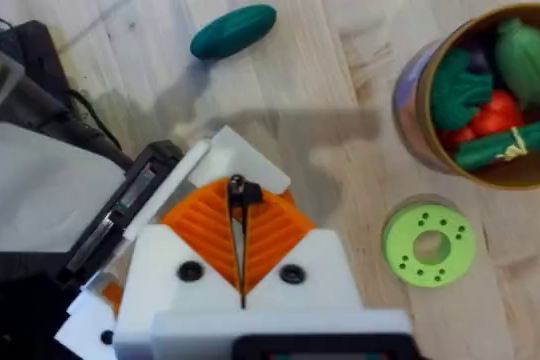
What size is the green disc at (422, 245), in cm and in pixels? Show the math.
True size ~ 8.9 cm
Edges: (383, 245), (474, 245)
Size in the image = 474 - 383 = 91 px
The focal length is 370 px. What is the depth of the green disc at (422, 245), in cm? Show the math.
Distance = focal length * true size / size in the image = 370 * 8.9 / 91 = 36.2 cm
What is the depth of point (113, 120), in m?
0.399
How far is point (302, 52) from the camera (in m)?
0.373
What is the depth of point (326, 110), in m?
0.379
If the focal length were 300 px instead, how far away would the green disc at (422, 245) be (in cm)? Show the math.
Distance = focal length * true size / size in the image = 300 * 8.9 / 91 = 29.3 cm
